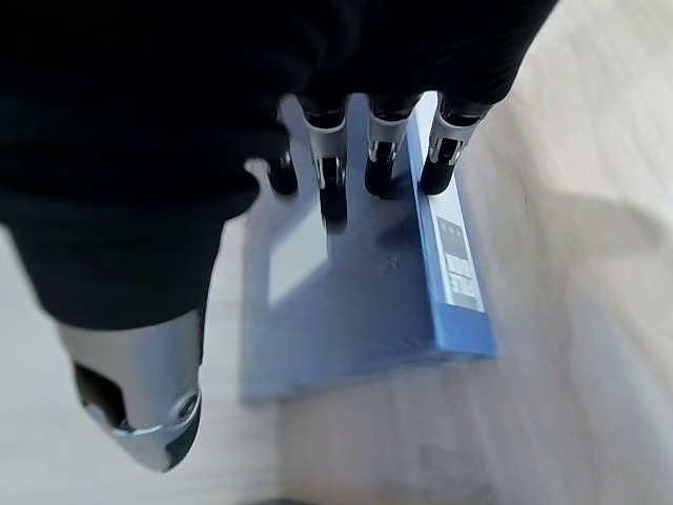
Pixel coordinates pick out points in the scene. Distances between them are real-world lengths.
[request] So how far is pixel column 620, row 267 from pixel column 621, row 384?
[reply] 5.0 cm
[request] What distance is pixel column 534, row 343 from the camera at?
[reply] 16.4 cm
[request] Please tell me whether pixel column 621, row 384 or pixel column 538, row 143 is farther from the camera.
[reply] Pixel column 538, row 143
[request] Please tell me the depth of pixel column 421, row 321 as seen from the camera.
[reply] 16.2 cm
[request] How far off is pixel column 545, row 385 from whoever took this picture?
[reply] 15.7 cm
[request] Give me the range from the camera to pixel column 595, row 283.
[reply] 14.9 cm
[request] Pixel column 620, row 267 — depth?
[reply] 14.3 cm
